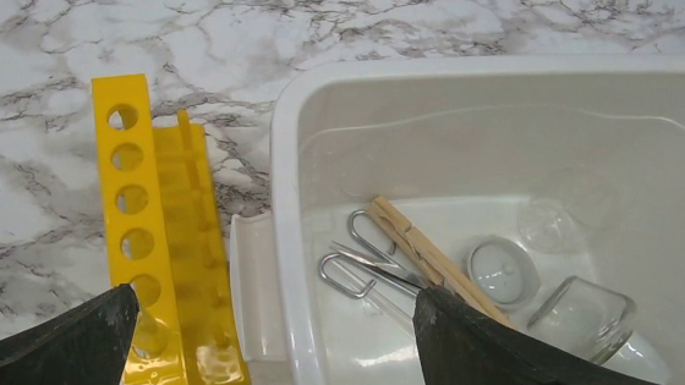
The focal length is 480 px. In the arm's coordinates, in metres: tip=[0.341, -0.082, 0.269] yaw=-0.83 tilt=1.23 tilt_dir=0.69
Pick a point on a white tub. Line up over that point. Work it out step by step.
White tub: at (455, 137)
Where the gripper would land: (250, 372)
Offset right in the image ≈ 0.139 m
Offset up in the image ≈ 0.153 m
Image right, in the arm's axes = (cos(yaw), sin(yaw)) = (cos(-0.83), sin(-0.83)) = (0.675, -0.738)
Image up, in the arm's axes = (-sin(yaw), cos(yaw)) = (0.738, 0.675)
Move = offset right × image right + offset up × image up = 0.139 × (0.675, -0.738) + 0.153 × (0.738, 0.675) = (0.207, 0.001) m
Goal = tip + move = (0.341, -0.082) + (0.207, 0.001) = (0.548, -0.081) m
Distance to move = √(0.207² + 0.001²) = 0.207 m
Already lined up (within 0.02 m)? 0.207 ≥ 0.02, so no
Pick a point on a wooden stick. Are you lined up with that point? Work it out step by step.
Wooden stick: at (387, 216)
Where the gripper would land: (250, 372)
Offset right in the image ≈ 0.114 m
Offset up in the image ≈ 0.129 m
Image right, in the arm's axes = (cos(yaw), sin(yaw)) = (cos(-0.83), sin(-0.83)) = (0.675, -0.738)
Image up, in the arm's axes = (-sin(yaw), cos(yaw)) = (0.738, 0.675)
Move = offset right × image right + offset up × image up = 0.114 × (0.675, -0.738) + 0.129 × (0.738, 0.675) = (0.172, 0.003) m
Goal = tip + move = (0.341, -0.082) + (0.172, 0.003) = (0.513, -0.079) m
Distance to move = √(0.172² + 0.003²) = 0.172 m
Lined up (within 0.02 m)? 0.172 ≥ 0.02, so no
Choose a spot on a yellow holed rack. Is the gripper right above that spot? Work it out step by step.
Yellow holed rack: at (164, 237)
Where the gripper would land: (250, 372)
Offset right in the image ≈ -0.061 m
Offset up in the image ≈ 0.079 m
Image right, in the arm's axes = (cos(yaw), sin(yaw)) = (cos(-0.83), sin(-0.83)) = (0.675, -0.738)
Image up, in the arm's axes = (-sin(yaw), cos(yaw)) = (0.738, 0.675)
Move = offset right × image right + offset up × image up = -0.061 × (0.675, -0.738) + 0.079 × (0.738, 0.675) = (0.017, 0.098) m
Goal = tip + move = (0.341, -0.082) + (0.017, 0.098) = (0.358, 0.016) m
Distance to move = √(0.017² + 0.098²) = 0.099 m
Lined up (within 0.02 m)? 0.099 ≥ 0.02, so no
